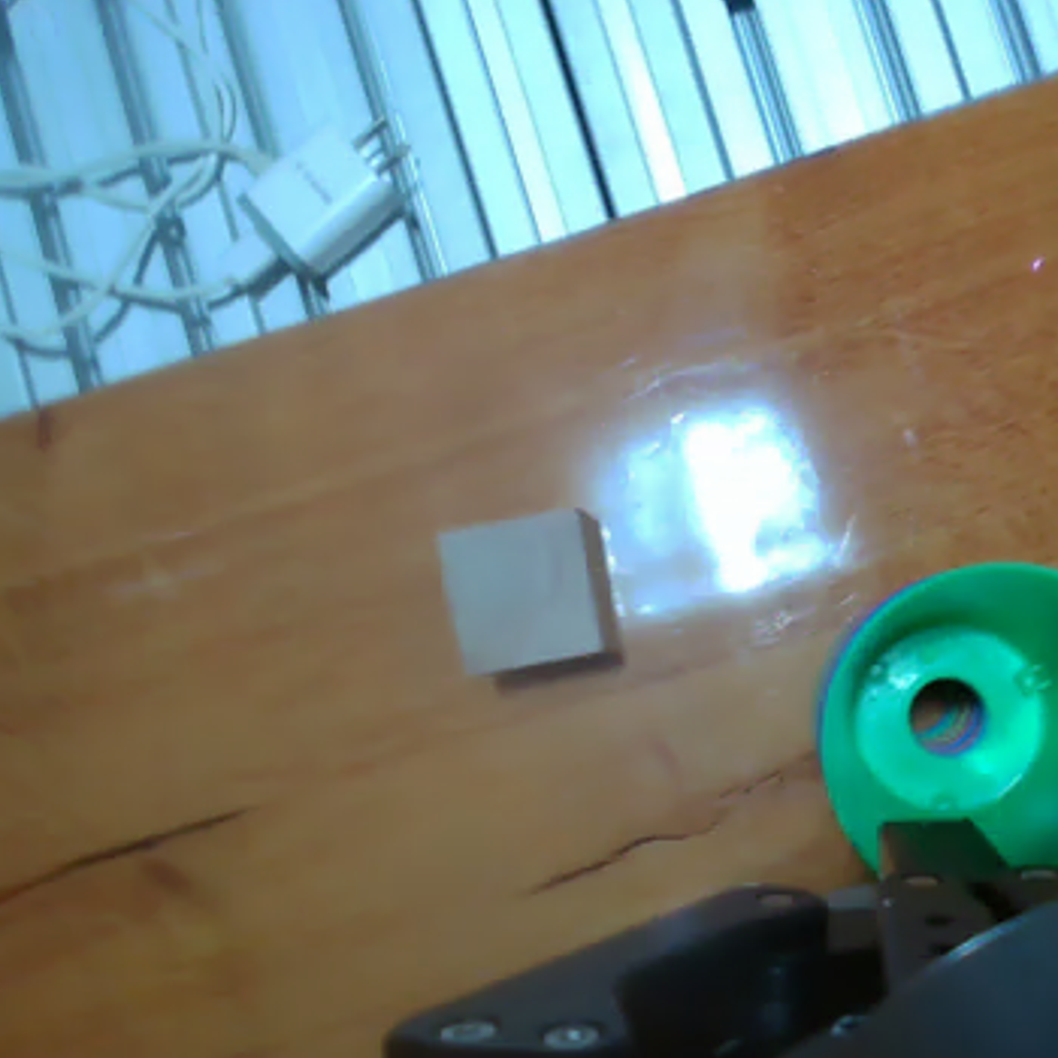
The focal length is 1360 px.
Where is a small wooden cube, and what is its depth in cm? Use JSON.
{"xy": [524, 566], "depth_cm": 44.2}
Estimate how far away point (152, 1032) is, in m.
0.49
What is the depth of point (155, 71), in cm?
51.9
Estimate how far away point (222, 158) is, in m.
0.51
